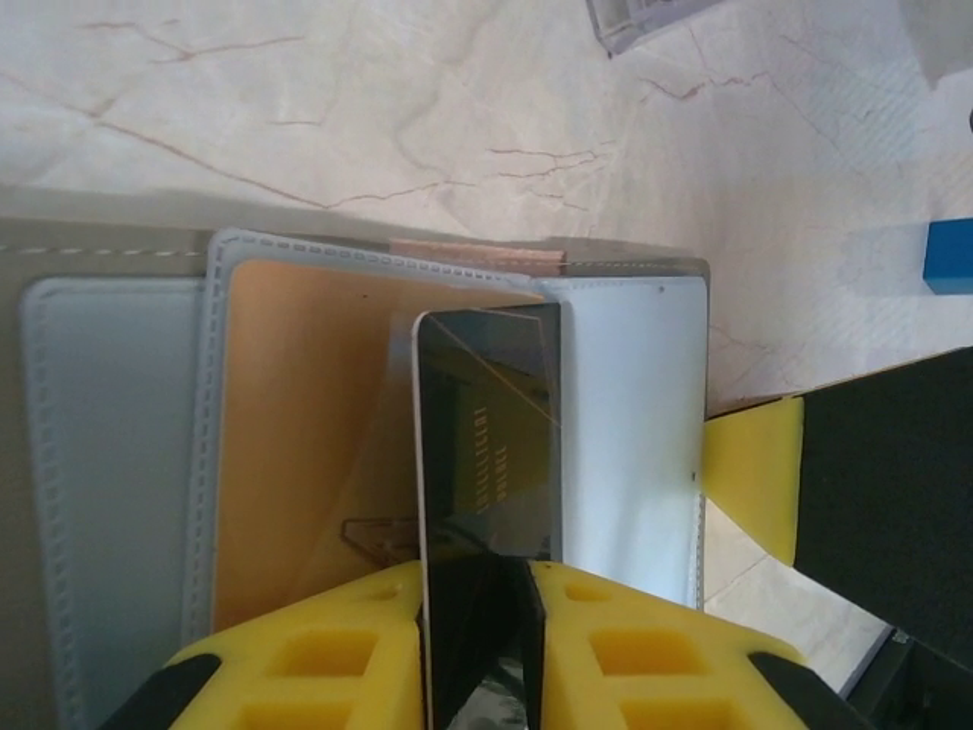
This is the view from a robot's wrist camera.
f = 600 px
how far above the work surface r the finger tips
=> approximately 1.6 cm
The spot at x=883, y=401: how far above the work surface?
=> approximately 5.0 cm
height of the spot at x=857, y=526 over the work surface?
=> approximately 4.7 cm
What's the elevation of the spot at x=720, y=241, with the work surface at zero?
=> approximately 0.0 cm
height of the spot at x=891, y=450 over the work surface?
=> approximately 5.2 cm
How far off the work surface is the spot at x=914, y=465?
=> approximately 5.5 cm
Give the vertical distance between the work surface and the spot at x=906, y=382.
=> approximately 5.3 cm
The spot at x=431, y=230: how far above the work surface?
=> approximately 0.0 cm
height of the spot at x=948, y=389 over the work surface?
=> approximately 5.9 cm
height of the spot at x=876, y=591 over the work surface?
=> approximately 5.1 cm
